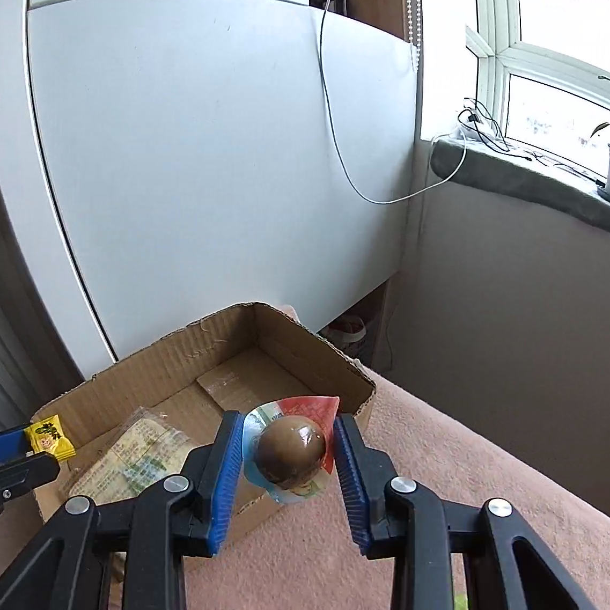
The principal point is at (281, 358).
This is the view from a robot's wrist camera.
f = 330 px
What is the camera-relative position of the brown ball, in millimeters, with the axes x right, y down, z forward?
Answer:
(3, 36, 107)
